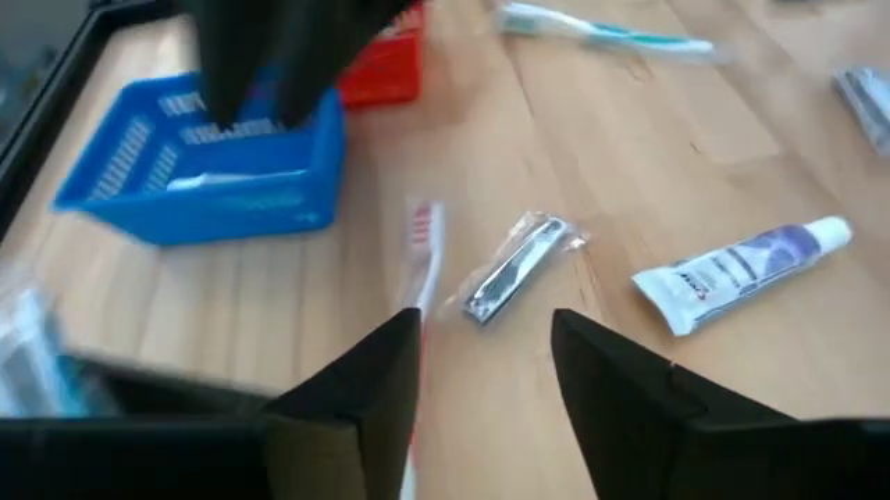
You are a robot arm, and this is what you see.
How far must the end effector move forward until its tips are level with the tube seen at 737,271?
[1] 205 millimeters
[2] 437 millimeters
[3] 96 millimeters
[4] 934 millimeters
[3] 96 millimeters

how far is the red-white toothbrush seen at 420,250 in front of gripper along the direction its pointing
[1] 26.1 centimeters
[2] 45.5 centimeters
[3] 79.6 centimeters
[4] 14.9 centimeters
[4] 14.9 centimeters

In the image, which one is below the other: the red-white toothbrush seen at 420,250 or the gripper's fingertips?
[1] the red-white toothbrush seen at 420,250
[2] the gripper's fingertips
[2] the gripper's fingertips

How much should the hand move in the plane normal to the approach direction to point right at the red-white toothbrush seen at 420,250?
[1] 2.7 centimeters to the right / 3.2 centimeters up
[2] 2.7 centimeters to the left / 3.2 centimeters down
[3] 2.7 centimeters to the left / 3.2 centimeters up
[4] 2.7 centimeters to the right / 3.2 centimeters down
[2] 2.7 centimeters to the left / 3.2 centimeters down

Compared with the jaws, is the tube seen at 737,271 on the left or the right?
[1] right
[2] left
[1] right

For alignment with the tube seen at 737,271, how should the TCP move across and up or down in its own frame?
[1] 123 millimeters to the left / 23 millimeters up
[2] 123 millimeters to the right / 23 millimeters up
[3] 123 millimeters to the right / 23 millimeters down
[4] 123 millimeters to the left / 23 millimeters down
[3] 123 millimeters to the right / 23 millimeters down

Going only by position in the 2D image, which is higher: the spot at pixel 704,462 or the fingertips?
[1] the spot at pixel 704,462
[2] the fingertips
[2] the fingertips

